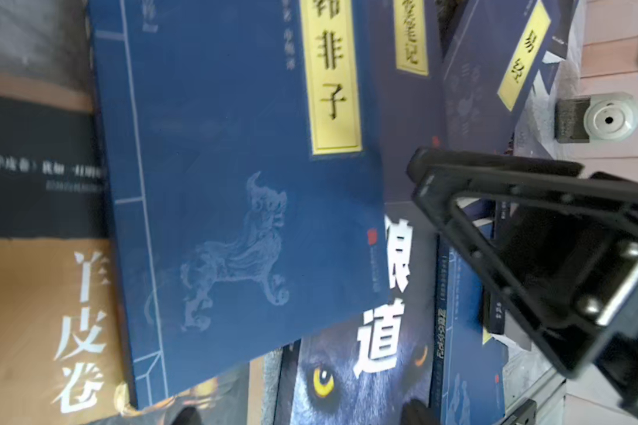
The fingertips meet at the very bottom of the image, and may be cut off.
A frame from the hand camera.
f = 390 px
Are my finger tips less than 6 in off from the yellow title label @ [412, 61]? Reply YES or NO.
NO.
